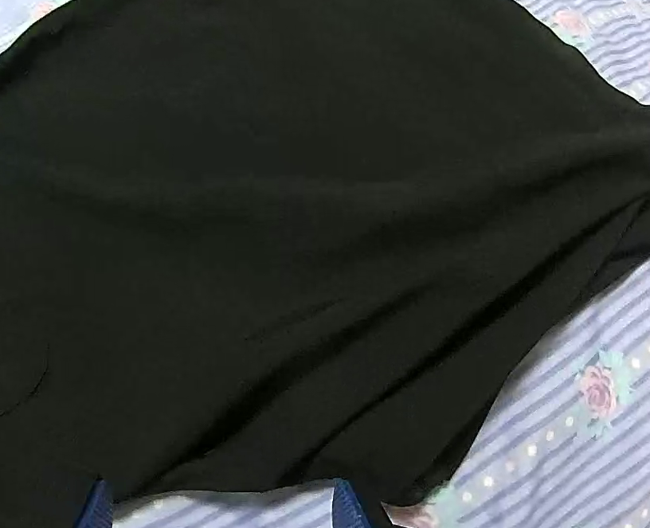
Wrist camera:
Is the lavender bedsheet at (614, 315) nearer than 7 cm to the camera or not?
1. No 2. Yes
1. No
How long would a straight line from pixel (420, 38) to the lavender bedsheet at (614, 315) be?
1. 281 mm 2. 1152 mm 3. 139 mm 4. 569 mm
3. 139 mm
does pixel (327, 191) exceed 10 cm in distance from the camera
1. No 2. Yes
2. Yes
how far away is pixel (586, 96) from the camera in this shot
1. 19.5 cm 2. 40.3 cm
1. 19.5 cm
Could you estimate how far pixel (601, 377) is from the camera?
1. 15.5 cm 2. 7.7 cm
1. 15.5 cm
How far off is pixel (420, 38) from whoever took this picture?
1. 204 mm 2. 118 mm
1. 204 mm
